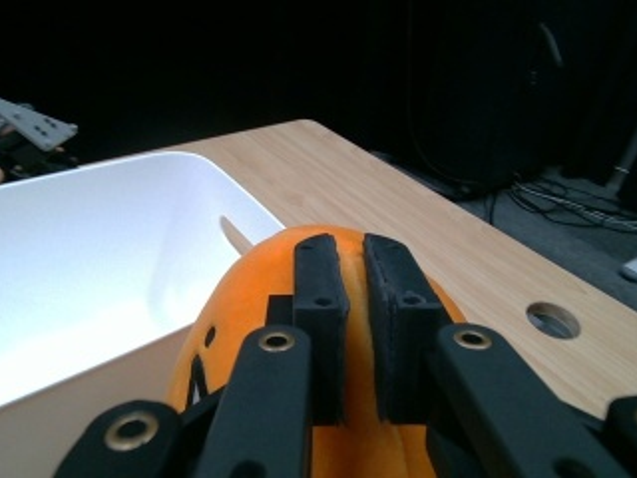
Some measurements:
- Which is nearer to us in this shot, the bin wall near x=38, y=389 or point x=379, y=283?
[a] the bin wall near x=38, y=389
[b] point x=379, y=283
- b
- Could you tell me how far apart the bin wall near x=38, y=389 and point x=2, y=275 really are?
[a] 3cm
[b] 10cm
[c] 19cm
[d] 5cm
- c
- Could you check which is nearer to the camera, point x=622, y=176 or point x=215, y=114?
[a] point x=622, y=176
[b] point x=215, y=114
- b
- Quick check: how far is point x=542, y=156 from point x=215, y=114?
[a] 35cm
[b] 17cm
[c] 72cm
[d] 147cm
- d
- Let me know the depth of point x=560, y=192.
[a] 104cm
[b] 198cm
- b
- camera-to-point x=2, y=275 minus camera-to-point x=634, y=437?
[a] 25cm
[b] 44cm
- a
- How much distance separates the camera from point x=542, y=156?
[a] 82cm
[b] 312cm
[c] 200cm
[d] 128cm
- c
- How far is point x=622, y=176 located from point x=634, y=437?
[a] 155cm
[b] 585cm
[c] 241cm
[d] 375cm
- c
